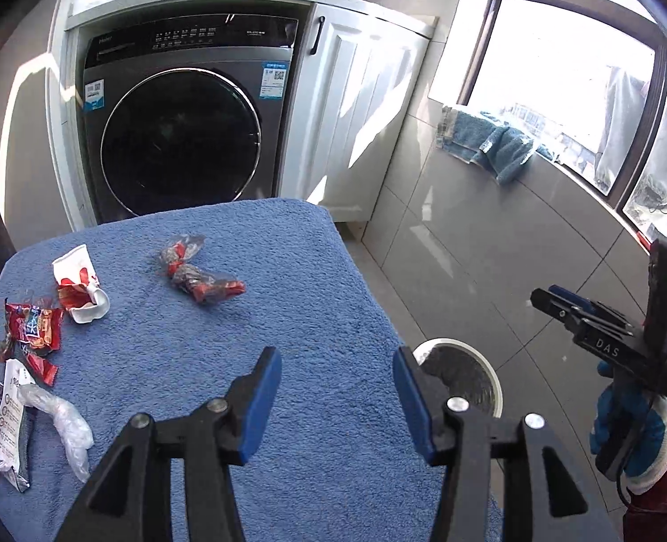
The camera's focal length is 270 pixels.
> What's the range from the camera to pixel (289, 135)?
760 mm
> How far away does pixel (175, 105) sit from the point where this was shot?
515 mm
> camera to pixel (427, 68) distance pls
683 mm
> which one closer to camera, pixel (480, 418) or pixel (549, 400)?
pixel (480, 418)
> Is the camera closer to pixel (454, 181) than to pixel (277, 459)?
no
